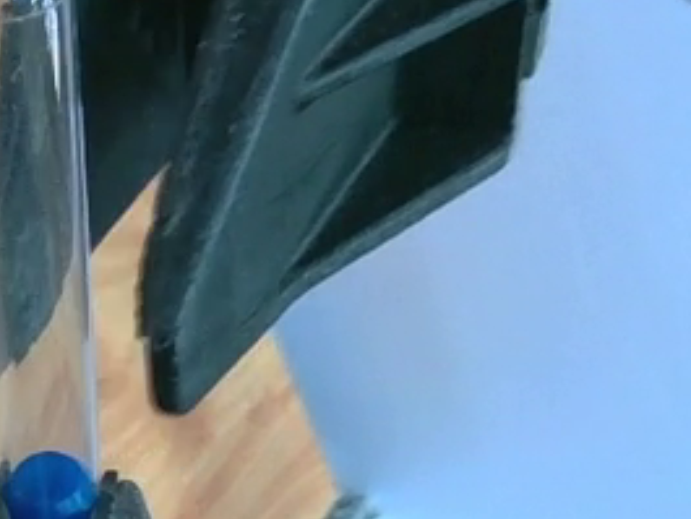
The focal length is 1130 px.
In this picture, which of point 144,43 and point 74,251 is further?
point 144,43

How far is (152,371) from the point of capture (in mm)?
111

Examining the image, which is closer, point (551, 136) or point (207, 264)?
point (207, 264)

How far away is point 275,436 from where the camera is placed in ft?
2.219

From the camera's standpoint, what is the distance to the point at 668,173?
710 millimetres

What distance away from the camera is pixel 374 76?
5.85 inches

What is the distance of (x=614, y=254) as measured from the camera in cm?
72.5

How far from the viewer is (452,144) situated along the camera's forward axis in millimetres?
164

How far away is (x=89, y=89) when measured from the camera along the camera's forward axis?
142mm

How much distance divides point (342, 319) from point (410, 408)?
74 mm

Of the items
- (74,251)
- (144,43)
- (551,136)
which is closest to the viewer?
(74,251)

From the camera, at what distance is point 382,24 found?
0.141 metres

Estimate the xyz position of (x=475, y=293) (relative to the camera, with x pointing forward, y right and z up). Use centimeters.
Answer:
(74.6, 7.7, -2.3)

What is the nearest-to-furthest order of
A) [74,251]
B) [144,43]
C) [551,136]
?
[74,251]
[144,43]
[551,136]

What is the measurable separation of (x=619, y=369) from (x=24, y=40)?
68.7cm

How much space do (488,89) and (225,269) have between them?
63mm

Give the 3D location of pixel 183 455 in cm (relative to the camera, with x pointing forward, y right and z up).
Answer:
(55.5, -8.0, -9.7)

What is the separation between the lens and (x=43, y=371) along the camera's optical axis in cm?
10.6

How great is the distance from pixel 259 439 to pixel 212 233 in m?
0.553

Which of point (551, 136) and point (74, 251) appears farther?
point (551, 136)

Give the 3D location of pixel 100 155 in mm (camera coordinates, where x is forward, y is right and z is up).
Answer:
(147, -32, 14)

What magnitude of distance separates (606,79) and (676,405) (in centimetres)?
19.9

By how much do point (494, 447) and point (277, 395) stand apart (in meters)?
0.154
